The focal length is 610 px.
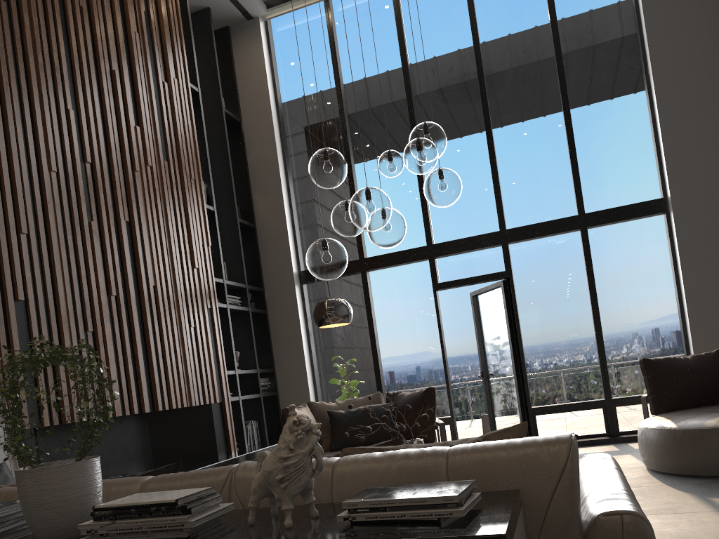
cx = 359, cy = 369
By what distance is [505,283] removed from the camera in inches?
280

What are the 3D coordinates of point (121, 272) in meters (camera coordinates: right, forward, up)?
(-1.94, 5.00, 0.79)

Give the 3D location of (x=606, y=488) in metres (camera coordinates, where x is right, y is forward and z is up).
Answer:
(0.71, 1.77, -0.34)

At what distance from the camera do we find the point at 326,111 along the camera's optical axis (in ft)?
25.5

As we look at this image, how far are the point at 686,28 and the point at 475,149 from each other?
7.72 ft

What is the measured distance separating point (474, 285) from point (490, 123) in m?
17.8

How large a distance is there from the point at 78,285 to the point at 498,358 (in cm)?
482

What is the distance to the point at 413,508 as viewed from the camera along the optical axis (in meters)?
1.32

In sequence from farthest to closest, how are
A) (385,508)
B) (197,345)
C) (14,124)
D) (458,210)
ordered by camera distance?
(458,210)
(197,345)
(14,124)
(385,508)

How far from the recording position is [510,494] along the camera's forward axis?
1470mm

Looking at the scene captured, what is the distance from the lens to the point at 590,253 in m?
6.73

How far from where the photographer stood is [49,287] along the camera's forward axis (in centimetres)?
425

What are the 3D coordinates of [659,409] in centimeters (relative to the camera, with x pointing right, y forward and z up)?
(257, 527, -34)

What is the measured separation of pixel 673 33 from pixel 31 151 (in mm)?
6157

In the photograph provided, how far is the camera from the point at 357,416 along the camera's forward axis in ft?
18.8

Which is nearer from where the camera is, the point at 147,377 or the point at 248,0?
the point at 147,377

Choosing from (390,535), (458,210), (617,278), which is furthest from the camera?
(458,210)

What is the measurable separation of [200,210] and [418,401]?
297 centimetres

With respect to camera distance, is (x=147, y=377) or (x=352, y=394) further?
(x=352, y=394)

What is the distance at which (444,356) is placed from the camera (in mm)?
7262

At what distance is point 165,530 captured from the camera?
1488 millimetres

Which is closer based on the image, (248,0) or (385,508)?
(385,508)

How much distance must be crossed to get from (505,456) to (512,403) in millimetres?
5929
